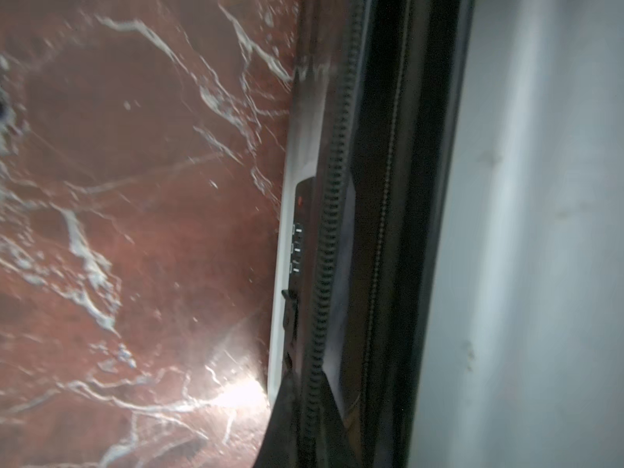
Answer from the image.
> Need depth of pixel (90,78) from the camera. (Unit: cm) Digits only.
13.6
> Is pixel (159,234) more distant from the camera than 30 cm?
no
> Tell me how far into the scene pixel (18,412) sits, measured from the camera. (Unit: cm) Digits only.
13.3
